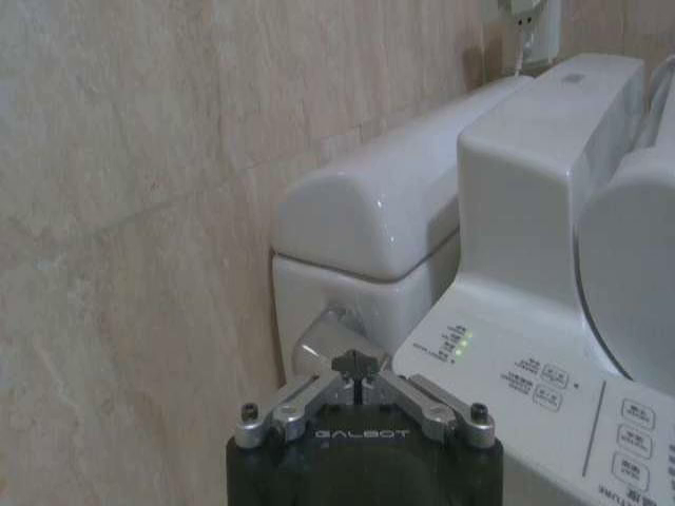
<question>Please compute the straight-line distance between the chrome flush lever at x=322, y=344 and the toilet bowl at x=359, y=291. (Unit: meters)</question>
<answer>About 0.042 m</answer>
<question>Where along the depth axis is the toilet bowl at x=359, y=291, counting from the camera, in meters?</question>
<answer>About 0.265 m</answer>
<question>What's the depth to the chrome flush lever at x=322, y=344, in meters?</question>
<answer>About 0.251 m</answer>
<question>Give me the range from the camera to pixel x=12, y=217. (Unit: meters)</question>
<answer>About 0.227 m</answer>
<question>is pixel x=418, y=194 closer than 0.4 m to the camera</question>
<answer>Yep</answer>
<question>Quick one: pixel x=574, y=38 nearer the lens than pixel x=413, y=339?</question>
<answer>Nope</answer>
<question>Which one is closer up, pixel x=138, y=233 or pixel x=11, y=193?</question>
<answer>Pixel x=11, y=193</answer>
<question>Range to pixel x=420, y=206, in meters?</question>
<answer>About 0.271 m</answer>
